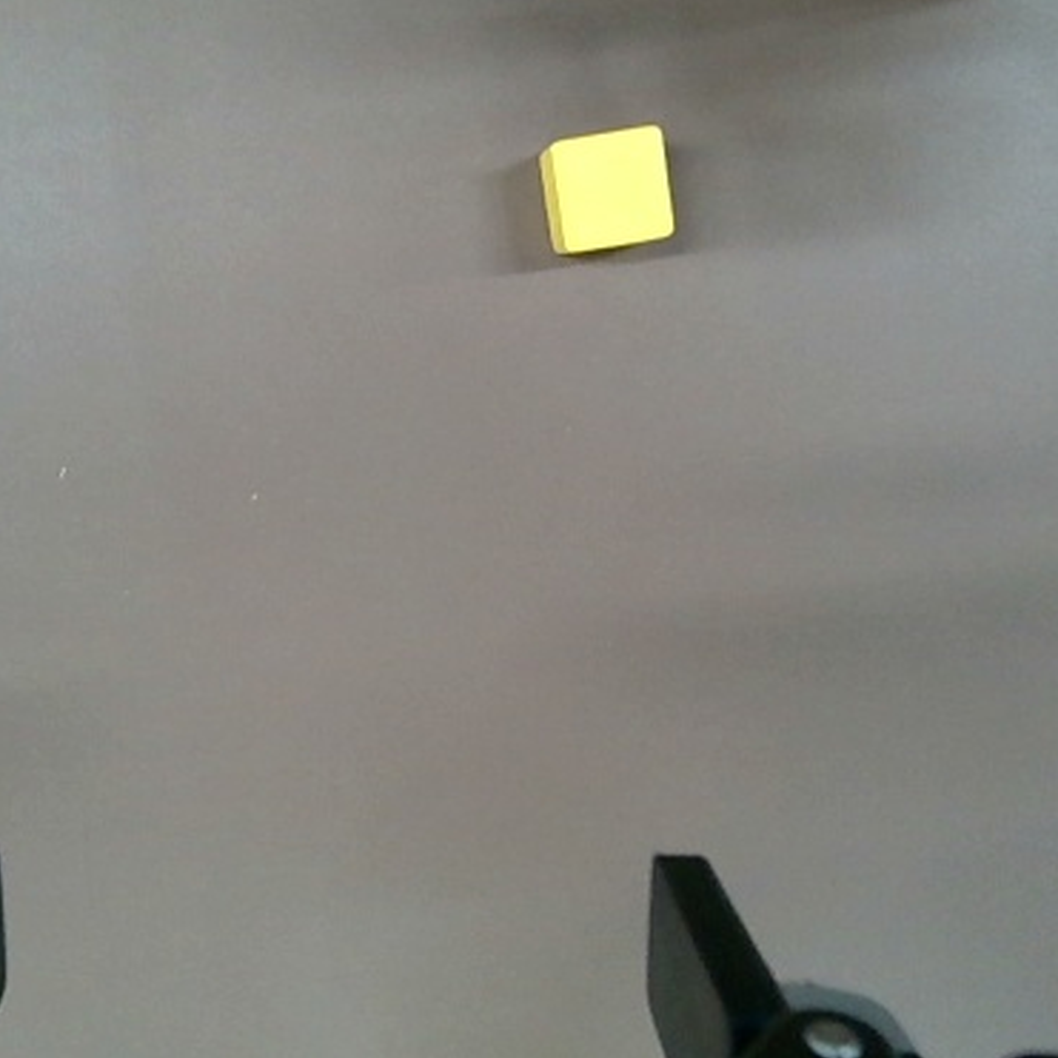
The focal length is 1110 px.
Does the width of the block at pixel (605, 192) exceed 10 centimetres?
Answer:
no
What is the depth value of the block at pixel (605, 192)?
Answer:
0.49 metres
